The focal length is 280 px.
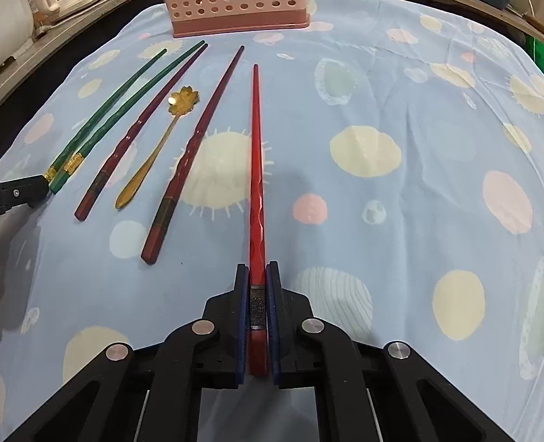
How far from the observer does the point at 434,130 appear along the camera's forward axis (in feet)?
0.549

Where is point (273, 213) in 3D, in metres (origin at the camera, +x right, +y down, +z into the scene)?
(0.001, -0.004, 0.146)

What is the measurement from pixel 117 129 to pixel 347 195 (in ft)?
0.628

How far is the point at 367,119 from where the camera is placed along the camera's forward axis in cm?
17.7

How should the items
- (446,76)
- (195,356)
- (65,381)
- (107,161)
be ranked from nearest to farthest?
(195,356), (65,381), (107,161), (446,76)

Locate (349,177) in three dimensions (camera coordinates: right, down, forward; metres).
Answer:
(0.045, -0.024, 0.154)

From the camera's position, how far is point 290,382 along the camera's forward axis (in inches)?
2.48

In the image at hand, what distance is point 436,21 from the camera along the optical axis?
0.866 feet

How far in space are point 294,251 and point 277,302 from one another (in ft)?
0.159

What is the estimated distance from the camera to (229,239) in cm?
14.0

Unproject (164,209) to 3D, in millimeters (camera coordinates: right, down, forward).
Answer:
(-60, -6, 149)

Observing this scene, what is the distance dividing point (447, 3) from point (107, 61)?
77.8 cm

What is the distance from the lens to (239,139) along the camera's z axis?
0.177m

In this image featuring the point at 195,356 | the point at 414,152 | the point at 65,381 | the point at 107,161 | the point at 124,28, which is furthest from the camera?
the point at 124,28

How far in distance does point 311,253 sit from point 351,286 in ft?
0.082

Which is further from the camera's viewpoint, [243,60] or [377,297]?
[243,60]

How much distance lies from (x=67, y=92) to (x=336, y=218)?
359 mm

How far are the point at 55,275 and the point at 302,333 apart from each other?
6.13 inches

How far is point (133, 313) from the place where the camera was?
0.397 feet

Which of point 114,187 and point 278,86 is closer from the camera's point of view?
point 114,187

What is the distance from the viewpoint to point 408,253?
126mm

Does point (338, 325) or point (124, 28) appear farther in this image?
point (124, 28)

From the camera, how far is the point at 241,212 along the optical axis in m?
0.148
